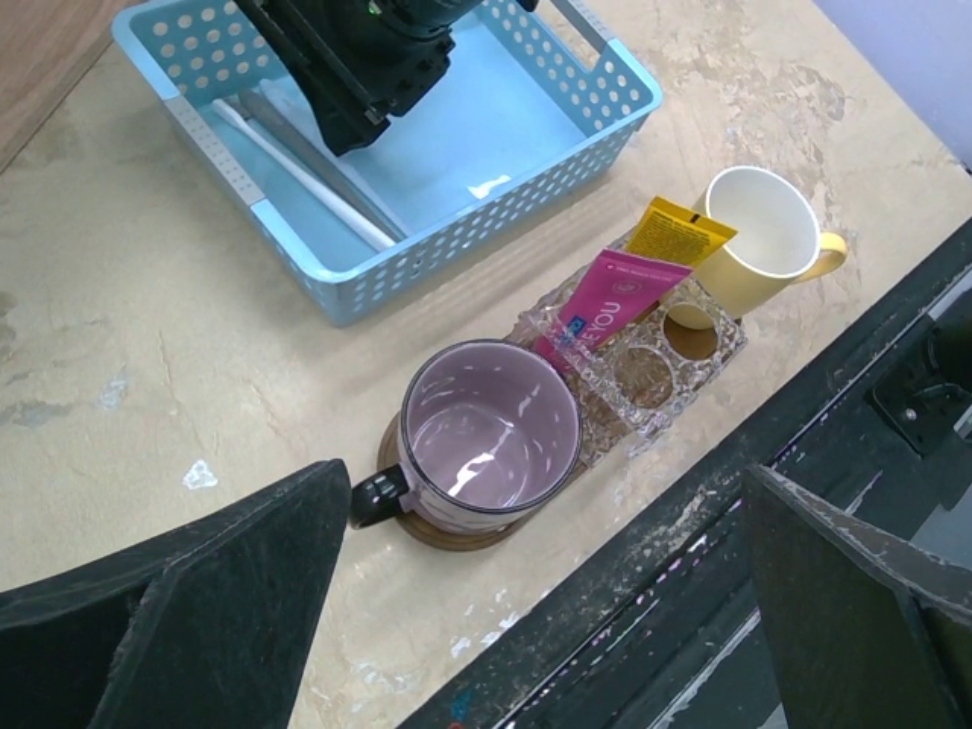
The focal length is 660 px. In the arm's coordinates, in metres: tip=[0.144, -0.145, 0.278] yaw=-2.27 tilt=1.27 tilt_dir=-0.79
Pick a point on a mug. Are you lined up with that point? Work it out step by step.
Mug: pixel (489, 435)
Spot straight below the gripper: (426, 586)
Offset right in the picture ≈ 0.027 m
Offset up in the picture ≈ 0.085 m
Picture right, in the arm's axes = (cos(yaw), sin(yaw)) = (cos(-2.27), sin(-2.27)) = (-0.644, -0.765)
Picture up, in the arm's axes = (-sin(yaw), cos(yaw)) = (0.765, -0.644)
Move = offset right × picture right + offset up × picture up = 0.027 × (-0.644, -0.765) + 0.085 × (0.765, -0.644) = (0.048, -0.075) m
Goal = tip + move = (0.144, -0.145) + (0.048, -0.075) = (0.192, -0.220) m
Length of the move = √(0.048² + (-0.075)²) = 0.089 m
Lined up (within 0.02 m)? 0.089 ≥ 0.02, so no
